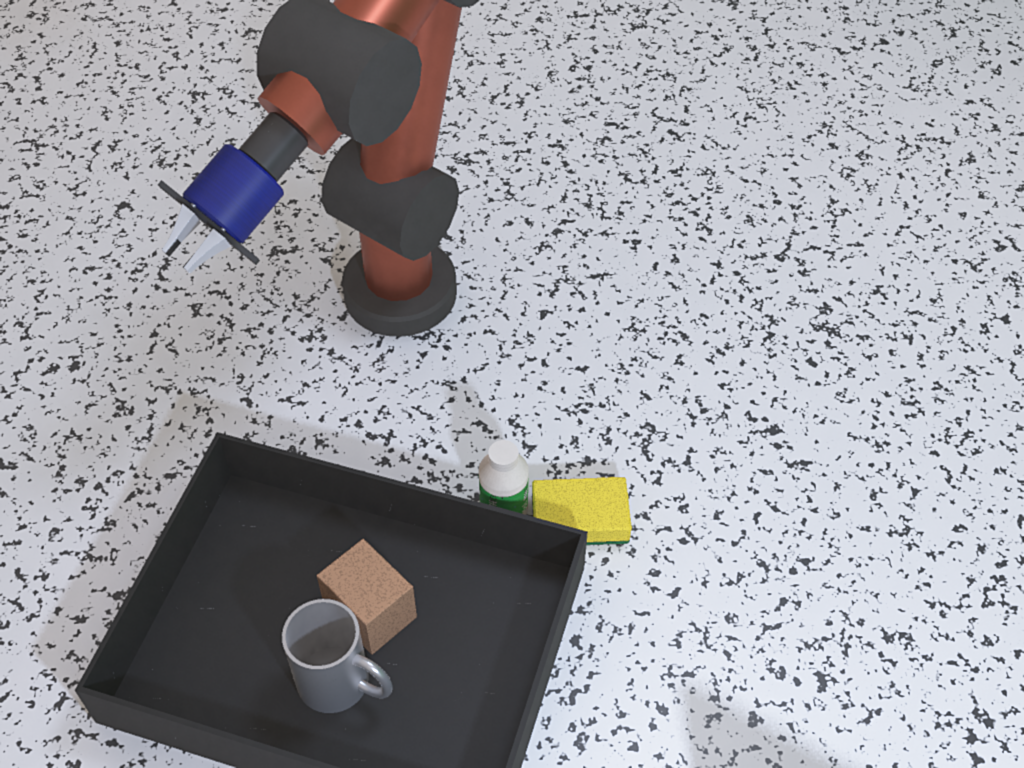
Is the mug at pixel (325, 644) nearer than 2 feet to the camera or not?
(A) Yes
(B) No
(B) No
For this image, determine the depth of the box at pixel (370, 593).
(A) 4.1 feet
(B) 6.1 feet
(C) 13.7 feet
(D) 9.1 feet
(A) 4.1 feet
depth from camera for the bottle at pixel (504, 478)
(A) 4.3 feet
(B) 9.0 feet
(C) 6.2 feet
(A) 4.3 feet
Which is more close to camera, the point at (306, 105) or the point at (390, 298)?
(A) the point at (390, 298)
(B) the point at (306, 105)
(B) the point at (306, 105)
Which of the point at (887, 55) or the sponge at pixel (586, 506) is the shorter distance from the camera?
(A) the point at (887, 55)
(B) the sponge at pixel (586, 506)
(B) the sponge at pixel (586, 506)
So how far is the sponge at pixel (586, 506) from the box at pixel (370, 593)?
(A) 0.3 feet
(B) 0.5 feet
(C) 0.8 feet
(C) 0.8 feet
